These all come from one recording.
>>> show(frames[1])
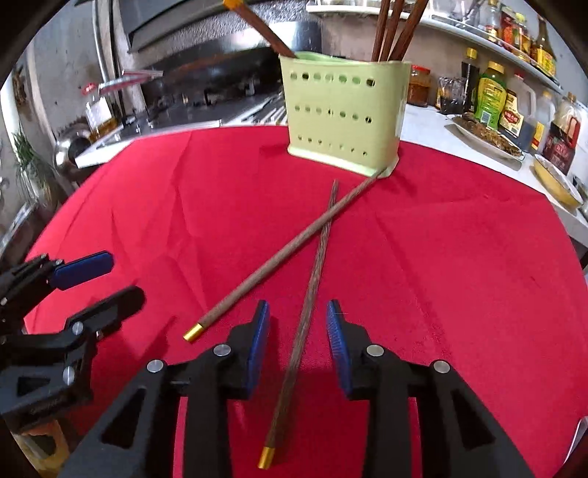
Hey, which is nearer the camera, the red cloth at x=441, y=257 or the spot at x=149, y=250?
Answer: The red cloth at x=441, y=257.
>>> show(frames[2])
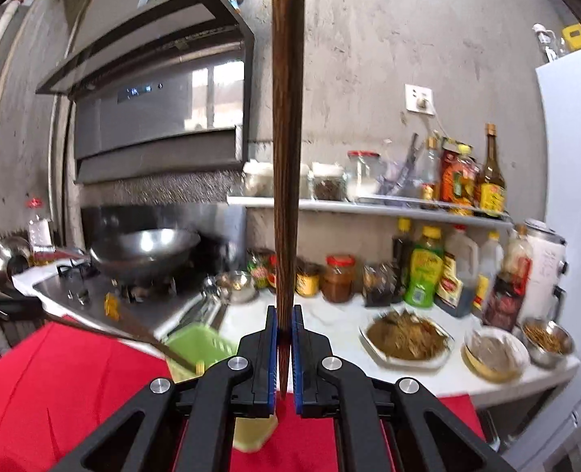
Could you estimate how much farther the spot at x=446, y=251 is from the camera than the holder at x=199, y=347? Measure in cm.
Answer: 31.3 cm.
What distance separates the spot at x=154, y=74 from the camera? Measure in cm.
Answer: 65.6 cm.
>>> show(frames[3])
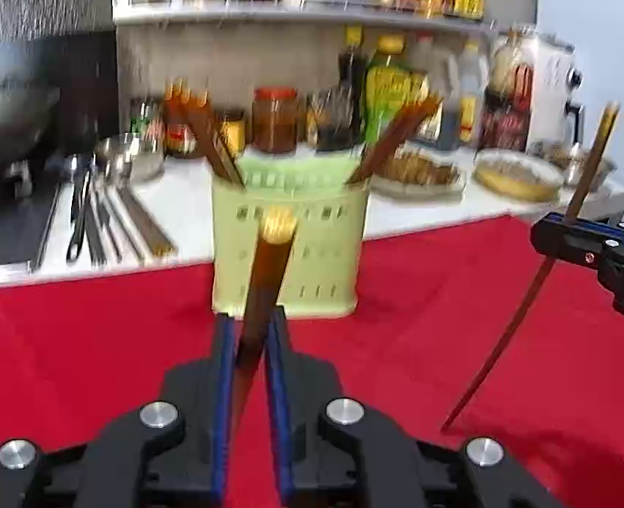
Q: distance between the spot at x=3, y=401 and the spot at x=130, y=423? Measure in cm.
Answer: 31.3 cm.
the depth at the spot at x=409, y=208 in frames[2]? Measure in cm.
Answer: 56.9 cm.
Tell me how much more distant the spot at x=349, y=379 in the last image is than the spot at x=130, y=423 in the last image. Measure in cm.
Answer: 29.4 cm.
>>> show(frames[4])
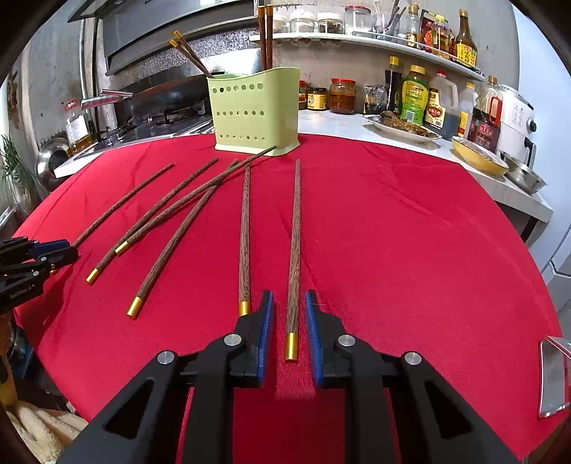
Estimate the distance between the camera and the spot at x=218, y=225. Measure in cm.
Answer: 19.3 cm.
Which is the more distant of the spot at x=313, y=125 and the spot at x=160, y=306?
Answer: The spot at x=313, y=125.
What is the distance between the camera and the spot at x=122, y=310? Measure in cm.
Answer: 12.4 cm.
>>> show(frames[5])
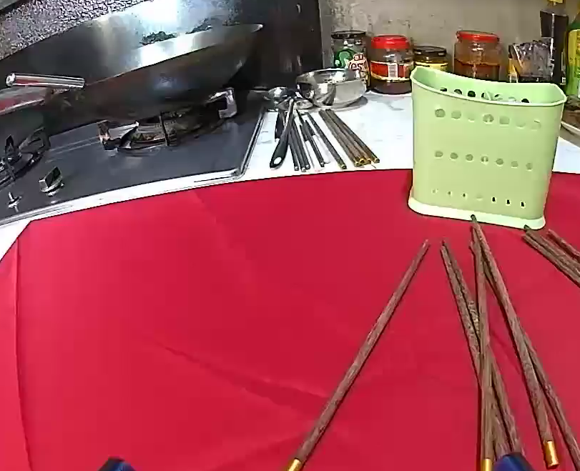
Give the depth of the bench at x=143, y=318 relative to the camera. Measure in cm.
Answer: 35.1 cm.
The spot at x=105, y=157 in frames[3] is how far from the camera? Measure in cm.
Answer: 68.0 cm.
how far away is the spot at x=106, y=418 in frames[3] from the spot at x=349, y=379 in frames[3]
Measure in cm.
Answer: 19.6 cm.
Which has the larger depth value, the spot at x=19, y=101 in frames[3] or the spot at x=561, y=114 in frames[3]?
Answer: The spot at x=561, y=114 in frames[3].
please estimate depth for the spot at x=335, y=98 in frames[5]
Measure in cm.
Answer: 75.3 cm.
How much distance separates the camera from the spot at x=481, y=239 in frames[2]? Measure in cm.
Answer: 59.9 cm.
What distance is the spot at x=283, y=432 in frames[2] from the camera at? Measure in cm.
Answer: 28.2 cm.
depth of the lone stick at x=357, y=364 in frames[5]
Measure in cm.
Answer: 27.7 cm.
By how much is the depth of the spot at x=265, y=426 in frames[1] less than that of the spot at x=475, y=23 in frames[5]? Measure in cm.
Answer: 68.9 cm.
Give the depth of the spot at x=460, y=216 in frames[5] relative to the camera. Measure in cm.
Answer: 41.5 cm.
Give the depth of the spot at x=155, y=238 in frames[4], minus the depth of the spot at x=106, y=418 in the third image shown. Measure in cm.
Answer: -11.8 cm.
